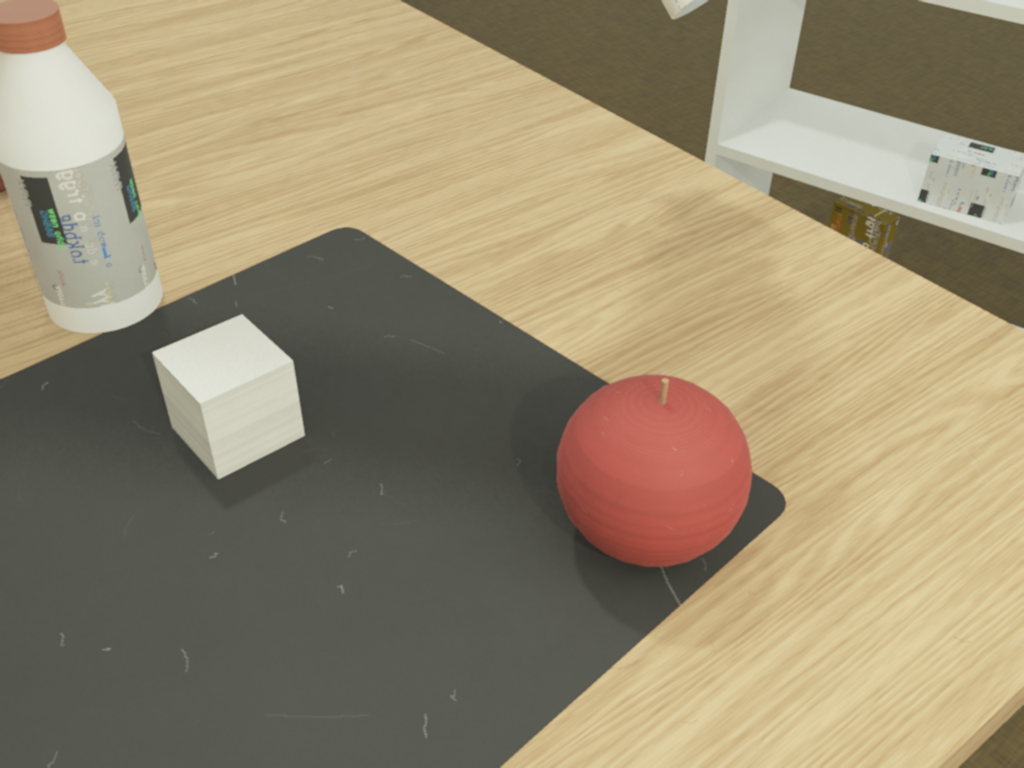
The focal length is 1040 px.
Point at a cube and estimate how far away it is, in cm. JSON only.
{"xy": [230, 394], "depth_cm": 42.0}
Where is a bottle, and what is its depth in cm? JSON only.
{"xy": [71, 178], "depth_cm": 46.3}
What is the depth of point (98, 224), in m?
0.482
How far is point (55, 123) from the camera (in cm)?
44.9
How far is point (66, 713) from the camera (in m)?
0.353
